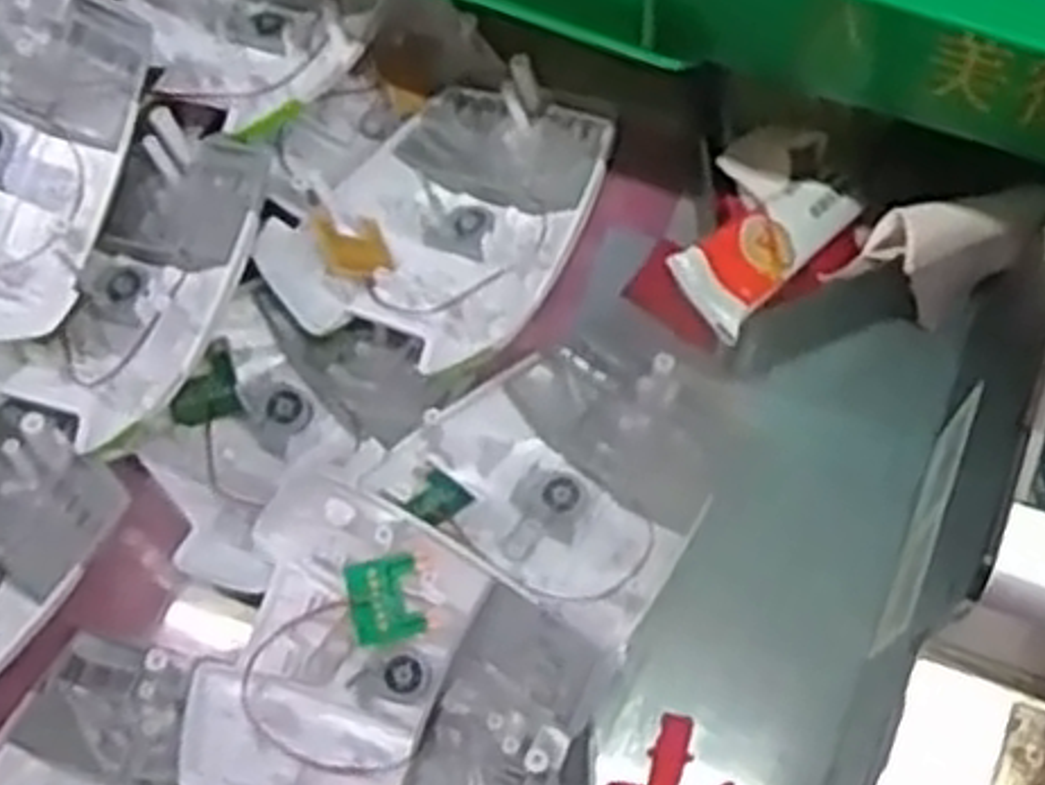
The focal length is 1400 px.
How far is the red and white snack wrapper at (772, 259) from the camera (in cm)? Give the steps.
Edges: (852, 196), (715, 336)
Real span ≈ 6.0 cm
Span in the image = √((852 − 715)² + (336 − 196)²) = 196 px
Distance from the camera = focal length × real span / span in the image = 1400 × 6.0 / 196 = 42.9 cm
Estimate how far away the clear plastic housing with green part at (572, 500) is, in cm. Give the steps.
Edges: (396, 442), (647, 613)
Real span ≈ 9.6 cm
Span in the image = √((647 − 396)² + (613 − 442)²) = 304 px
Distance from the camera = focal length × real span / span in the image = 1400 × 9.6 / 304 = 44.2 cm
